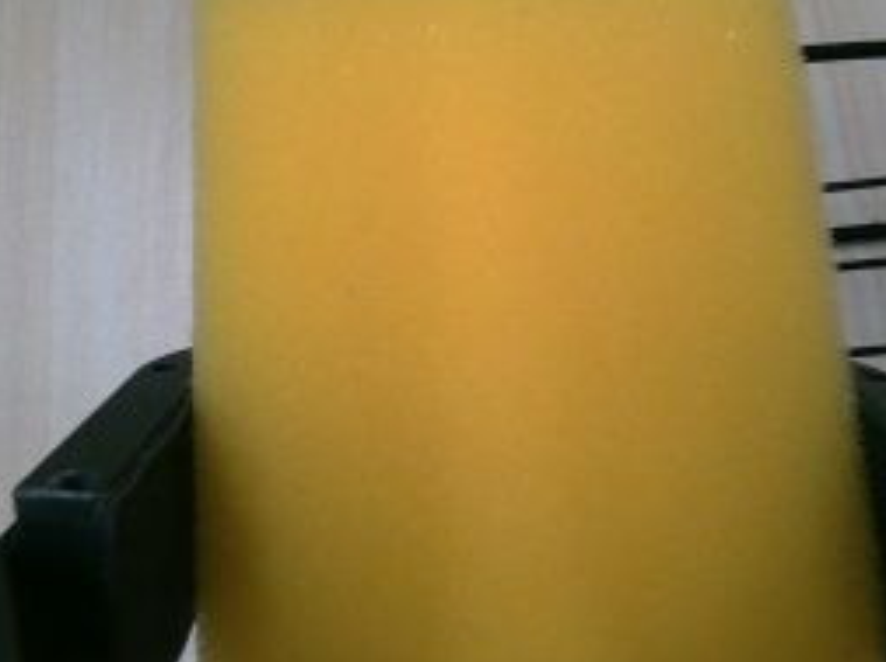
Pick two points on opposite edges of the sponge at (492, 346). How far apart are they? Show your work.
Physical size ≈ 6.5 cm
Edges: (193, 352), (838, 340)
Size in the image = sqrt((838 - 193)^2 + (352 - 340)^2) = 645 px
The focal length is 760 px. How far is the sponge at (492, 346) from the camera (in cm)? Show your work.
Depth = focal length * physical size / size in the image = 760 * 6.5 / 645 = 7.7 cm
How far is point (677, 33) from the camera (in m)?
0.079
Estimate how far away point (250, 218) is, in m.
0.077
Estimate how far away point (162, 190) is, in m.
0.204
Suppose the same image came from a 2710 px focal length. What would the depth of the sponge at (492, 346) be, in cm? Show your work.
Depth = focal length * physical size / size in the image = 2710 * 6.5 / 645 = 27.3 cm
